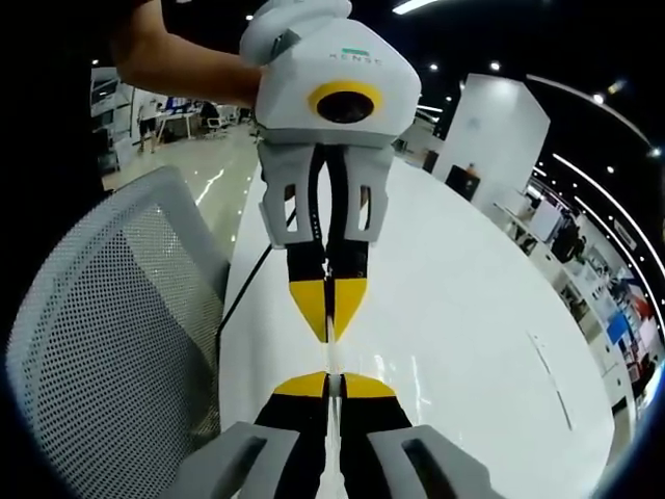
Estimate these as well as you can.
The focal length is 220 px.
Depth reading at the surface at (189, 125), in inches?
Approximately 130.2 inches
In this picture, how far from the camera is the surface at (486, 163), in inches?
Approximately 74.7 inches
camera-to-surface at (432, 269) minus camera-to-surface at (233, 414), in inches?
Approximately 10.5 inches
Tell me how far into the scene the surface at (239, 324) sits, measured from the camera. I need it in inches.
Approximately 8.8 inches
Is the distance from the camera to the surface at (297, 390) smaller than the distance from the camera to the surface at (348, 166)?
Yes
Measure the surface at (189, 125) to the surface at (348, 166), straight line. I need it in inches.
Approximately 211.9 inches
